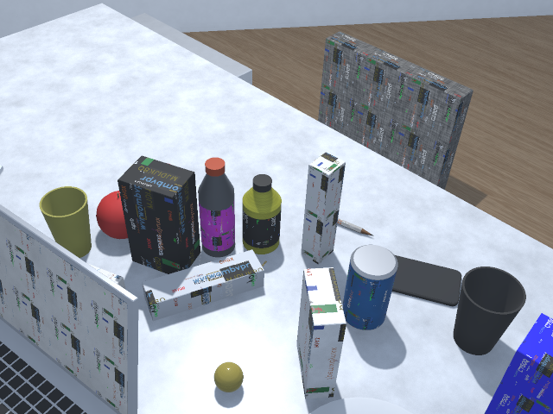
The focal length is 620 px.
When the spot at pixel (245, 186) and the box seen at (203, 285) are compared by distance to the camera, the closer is the box seen at (203, 285).
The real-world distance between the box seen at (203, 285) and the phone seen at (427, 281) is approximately 35.3 cm.
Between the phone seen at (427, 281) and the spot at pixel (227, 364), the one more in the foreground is the spot at pixel (227, 364).
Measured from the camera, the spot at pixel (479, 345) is 87.0 cm away.
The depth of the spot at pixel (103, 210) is 99.4 cm.
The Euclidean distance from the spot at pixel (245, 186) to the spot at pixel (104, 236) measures 27.3 cm.
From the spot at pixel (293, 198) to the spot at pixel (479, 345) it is 42.0 cm.
